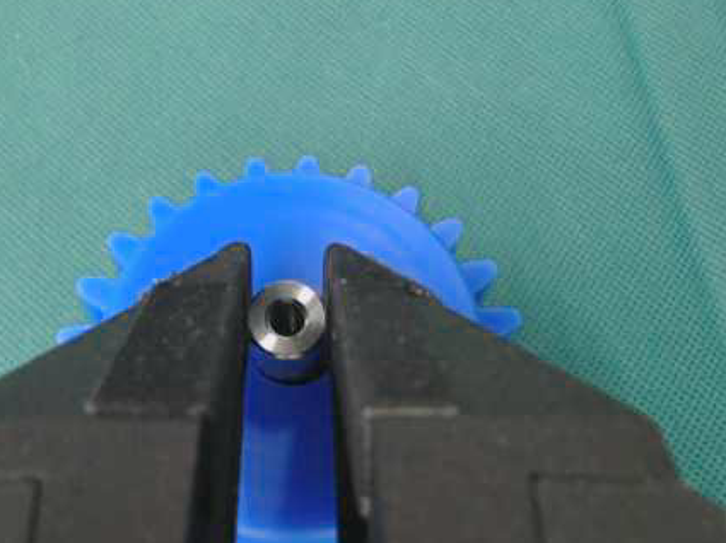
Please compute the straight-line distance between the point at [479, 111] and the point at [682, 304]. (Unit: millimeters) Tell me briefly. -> Looks like 58 mm.
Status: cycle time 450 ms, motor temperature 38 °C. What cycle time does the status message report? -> 450 ms
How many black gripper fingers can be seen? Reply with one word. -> Two
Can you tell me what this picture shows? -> Two black gripper fingers are on either side of a small silver metal cylinder with a hole in its end, above a blue toothed gear on a green cloth.
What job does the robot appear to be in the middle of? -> Assembling a gear and shaft
